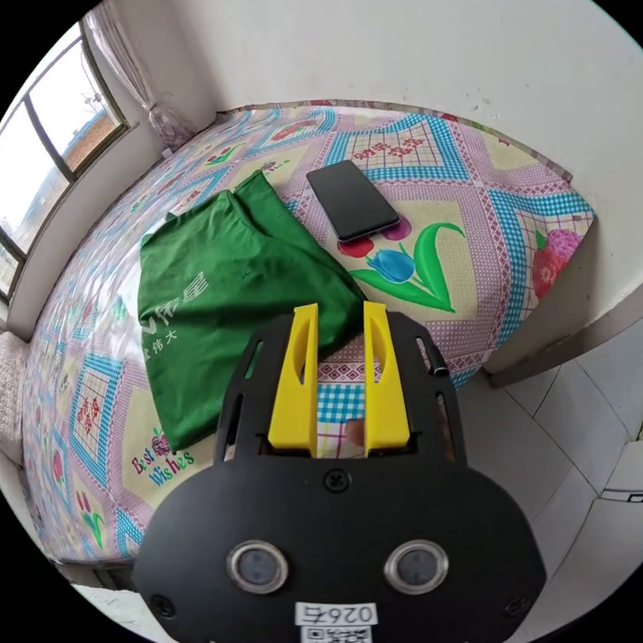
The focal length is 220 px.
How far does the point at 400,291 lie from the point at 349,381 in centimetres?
12.5

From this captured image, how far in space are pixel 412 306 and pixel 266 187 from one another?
357 mm

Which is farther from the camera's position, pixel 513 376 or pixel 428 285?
pixel 513 376

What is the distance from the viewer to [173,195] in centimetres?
65.8

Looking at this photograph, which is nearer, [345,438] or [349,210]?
[345,438]

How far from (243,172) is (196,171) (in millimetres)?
387

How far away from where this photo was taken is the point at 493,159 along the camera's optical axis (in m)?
0.30

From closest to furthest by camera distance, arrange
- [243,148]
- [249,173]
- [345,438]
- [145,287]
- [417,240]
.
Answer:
[345,438], [417,240], [145,287], [249,173], [243,148]

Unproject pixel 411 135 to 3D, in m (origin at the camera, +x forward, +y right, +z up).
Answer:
(0.401, 0.212, 0.459)

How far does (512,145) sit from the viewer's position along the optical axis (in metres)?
0.27

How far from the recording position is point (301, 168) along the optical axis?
0.43m

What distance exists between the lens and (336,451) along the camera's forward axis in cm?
21.4

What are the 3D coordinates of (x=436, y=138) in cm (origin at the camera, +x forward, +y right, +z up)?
(36.7, 26.2, 43.0)

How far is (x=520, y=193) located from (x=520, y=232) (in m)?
0.12

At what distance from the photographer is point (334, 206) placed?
32.5cm

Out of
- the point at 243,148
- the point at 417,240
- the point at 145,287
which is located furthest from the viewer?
the point at 243,148

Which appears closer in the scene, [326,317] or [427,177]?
[326,317]

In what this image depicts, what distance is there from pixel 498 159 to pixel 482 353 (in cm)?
42.0

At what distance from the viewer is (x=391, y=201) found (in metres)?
0.32

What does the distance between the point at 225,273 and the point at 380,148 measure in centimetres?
42.9

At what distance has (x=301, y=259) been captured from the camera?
276 mm

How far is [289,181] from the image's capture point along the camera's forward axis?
1.373ft

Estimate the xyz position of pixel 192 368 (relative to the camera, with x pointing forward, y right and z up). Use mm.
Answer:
(287, -184, -67)
